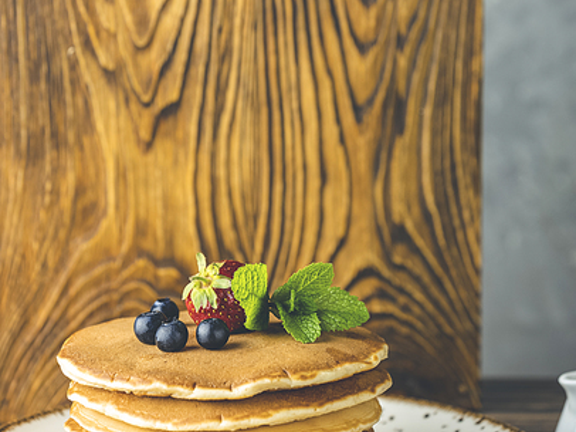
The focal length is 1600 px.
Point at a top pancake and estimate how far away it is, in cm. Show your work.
Location: (216, 365)
Edge pixels: (60, 363), (386, 354)
Size in pixels = sqrt((386 - 60)^2 + (363 - 354)^2) = 326 px
Real size: about 11.6 cm
Distance from the camera = focal length * real size / size in pixels = 1600 * 11.6 / 326 = 56.9 cm
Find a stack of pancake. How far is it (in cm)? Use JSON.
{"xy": [219, 429], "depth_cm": 54.9}
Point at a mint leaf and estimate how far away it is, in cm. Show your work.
Location: (253, 294)
Edge pixels: (247, 265), (257, 330)
Size in pixels = sqrt((257 - 247)^2 + (330 - 265)^2) = 66 px
Real size: about 2.5 cm
Distance from the camera = focal length * real size / size in pixels = 1600 * 2.5 / 66 = 60.6 cm
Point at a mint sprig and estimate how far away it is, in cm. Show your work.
Location: (298, 301)
Edge pixels: (233, 290), (368, 314)
Size in pixels = sqrt((368 - 233)^2 + (314 - 290)^2) = 137 px
Real size: about 5.1 cm
Distance from the camera = focal length * real size / size in pixels = 1600 * 5.1 / 137 = 59.6 cm
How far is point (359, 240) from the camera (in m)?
0.753
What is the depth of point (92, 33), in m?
0.743
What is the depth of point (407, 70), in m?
0.745
